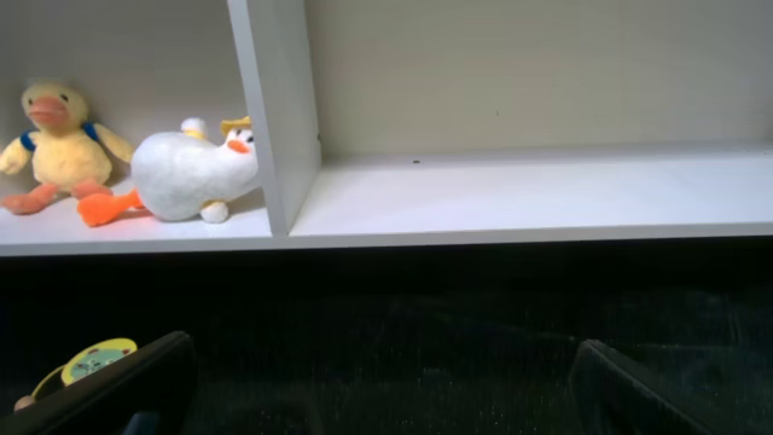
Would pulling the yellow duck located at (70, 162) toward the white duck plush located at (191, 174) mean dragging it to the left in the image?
no
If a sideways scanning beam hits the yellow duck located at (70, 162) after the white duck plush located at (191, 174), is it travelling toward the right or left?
left
